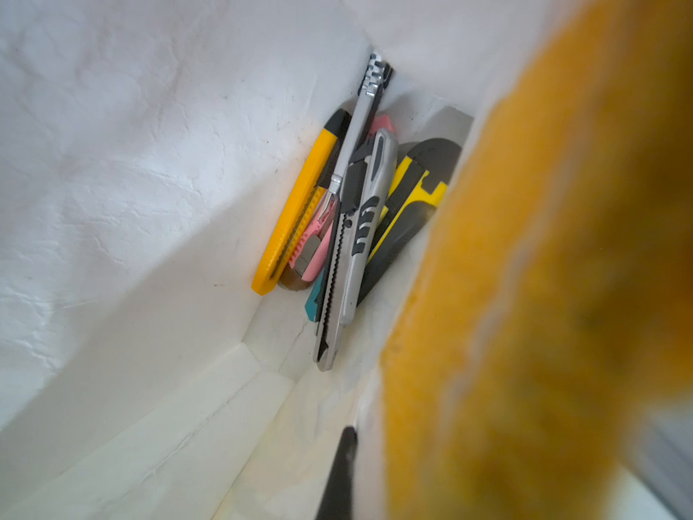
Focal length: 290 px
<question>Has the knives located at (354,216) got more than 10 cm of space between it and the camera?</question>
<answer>yes</answer>
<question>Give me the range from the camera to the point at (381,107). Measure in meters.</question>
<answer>about 0.244 m</answer>
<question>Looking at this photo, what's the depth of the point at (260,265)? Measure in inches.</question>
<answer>about 10.9 in</answer>
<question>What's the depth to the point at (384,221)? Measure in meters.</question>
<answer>about 0.239 m</answer>
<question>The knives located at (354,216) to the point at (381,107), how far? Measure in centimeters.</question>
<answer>about 8.7 cm</answer>
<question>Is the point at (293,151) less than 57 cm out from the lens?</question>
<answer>yes</answer>
